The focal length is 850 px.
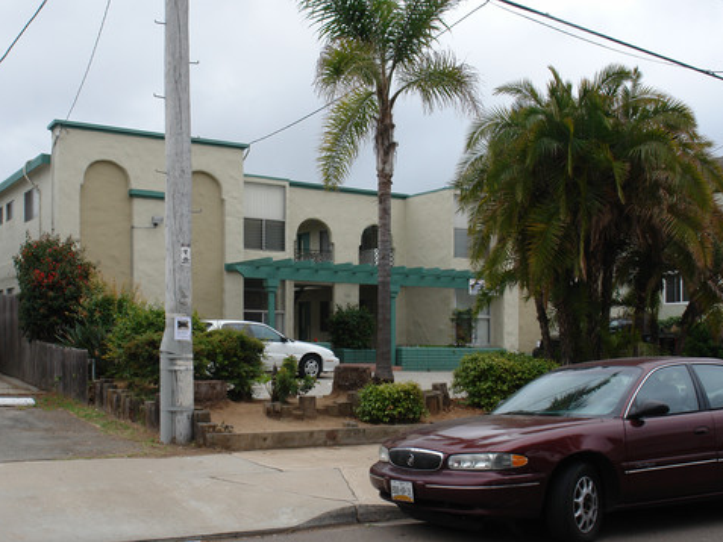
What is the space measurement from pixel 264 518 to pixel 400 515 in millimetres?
1289

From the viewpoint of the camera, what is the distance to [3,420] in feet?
39.7

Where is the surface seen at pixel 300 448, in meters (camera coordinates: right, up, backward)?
(-0.78, -2.29, -10.92)

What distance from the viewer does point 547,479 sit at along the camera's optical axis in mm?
6470

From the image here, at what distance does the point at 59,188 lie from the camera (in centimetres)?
2357

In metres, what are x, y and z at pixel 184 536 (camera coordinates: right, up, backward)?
(-1.45, -2.18, -6.92)

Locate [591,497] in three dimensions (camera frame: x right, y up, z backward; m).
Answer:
(1.81, -1.78, -6.68)

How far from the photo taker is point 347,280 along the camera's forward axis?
28.6m

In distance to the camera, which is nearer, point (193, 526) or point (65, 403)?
point (193, 526)

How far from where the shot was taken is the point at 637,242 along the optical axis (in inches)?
583

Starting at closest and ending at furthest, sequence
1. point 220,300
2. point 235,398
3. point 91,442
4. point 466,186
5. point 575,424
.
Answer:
1. point 575,424
2. point 91,442
3. point 235,398
4. point 466,186
5. point 220,300

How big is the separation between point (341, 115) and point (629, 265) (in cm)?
652

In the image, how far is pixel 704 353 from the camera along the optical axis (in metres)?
20.1

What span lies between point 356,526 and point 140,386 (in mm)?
5924

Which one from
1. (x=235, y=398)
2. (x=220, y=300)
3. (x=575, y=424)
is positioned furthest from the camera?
(x=220, y=300)

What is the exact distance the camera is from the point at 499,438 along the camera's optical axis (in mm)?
6620

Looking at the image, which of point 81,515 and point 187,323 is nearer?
point 81,515

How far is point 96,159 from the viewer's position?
24.3 m

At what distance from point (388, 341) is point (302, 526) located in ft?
21.3

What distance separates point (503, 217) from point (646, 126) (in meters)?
2.73

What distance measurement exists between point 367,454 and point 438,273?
19737 mm

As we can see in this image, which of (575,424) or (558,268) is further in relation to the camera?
(558,268)

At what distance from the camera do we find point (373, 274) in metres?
28.8
